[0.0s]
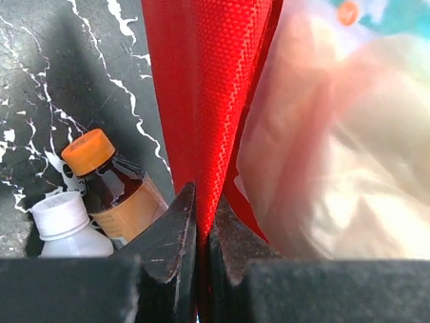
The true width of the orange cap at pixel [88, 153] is 1 inch.
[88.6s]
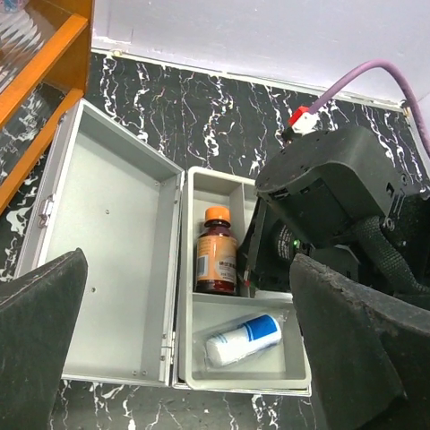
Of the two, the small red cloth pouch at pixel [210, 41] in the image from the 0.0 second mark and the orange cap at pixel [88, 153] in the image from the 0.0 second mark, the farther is the orange cap.
